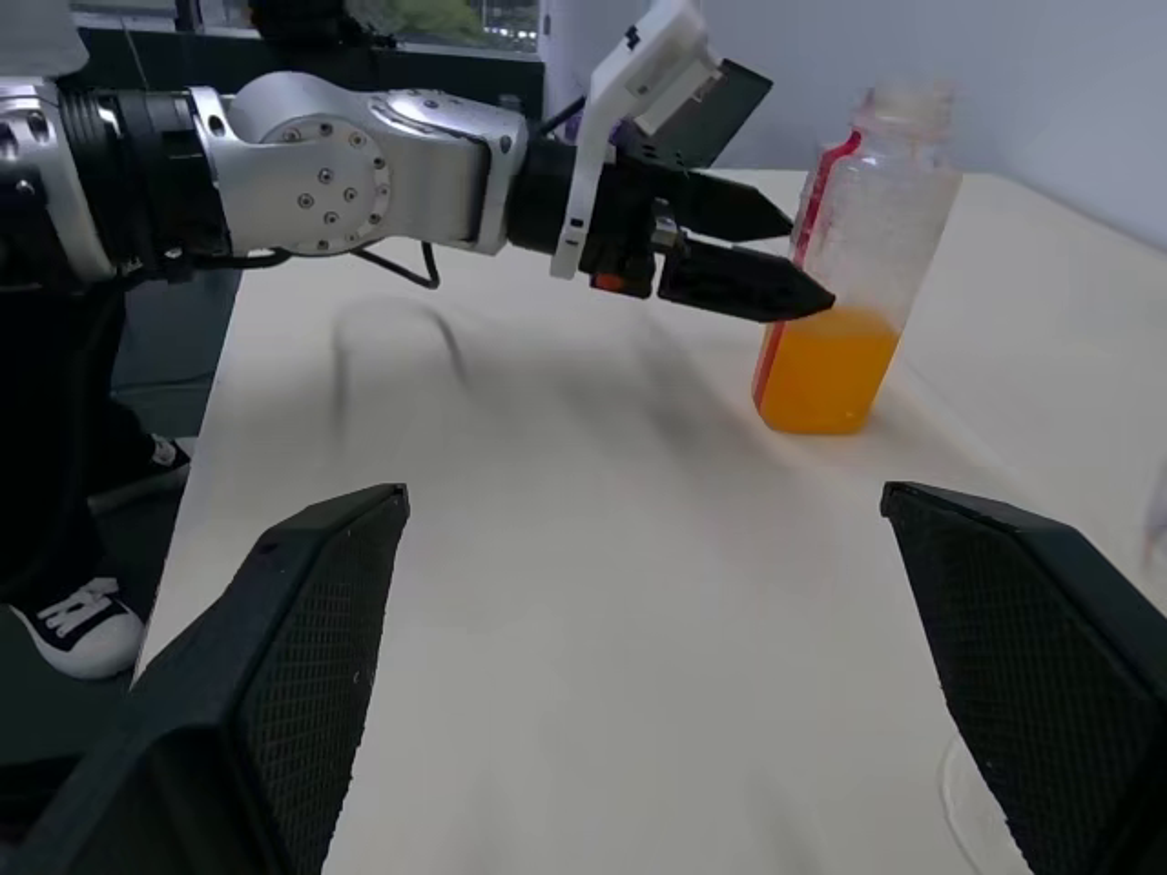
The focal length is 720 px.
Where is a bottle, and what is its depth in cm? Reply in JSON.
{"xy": [872, 237], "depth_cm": 29.2}
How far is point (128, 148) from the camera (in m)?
0.256
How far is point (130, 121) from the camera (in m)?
0.257
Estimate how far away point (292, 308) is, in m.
0.416
